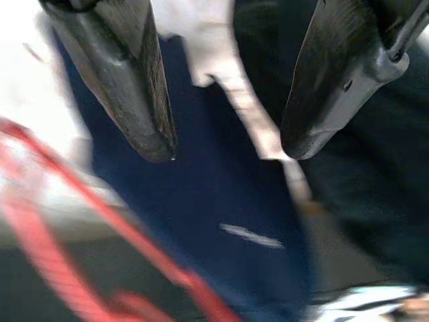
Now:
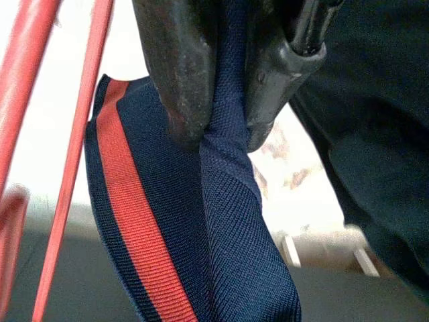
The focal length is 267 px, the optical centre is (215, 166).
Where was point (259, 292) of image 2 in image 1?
out of view
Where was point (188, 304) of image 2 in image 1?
out of view
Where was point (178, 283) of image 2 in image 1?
out of view
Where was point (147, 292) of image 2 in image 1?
out of view
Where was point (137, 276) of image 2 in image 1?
on the gripper
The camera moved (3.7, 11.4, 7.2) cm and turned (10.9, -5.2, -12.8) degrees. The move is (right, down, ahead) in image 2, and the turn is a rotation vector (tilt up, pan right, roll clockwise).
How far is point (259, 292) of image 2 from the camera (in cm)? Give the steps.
In image 1: out of view, so can't triangulate
Depth ≈ 6.9 cm
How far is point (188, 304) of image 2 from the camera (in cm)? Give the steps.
In image 1: out of view, so can't triangulate
Depth ≈ 7.8 cm
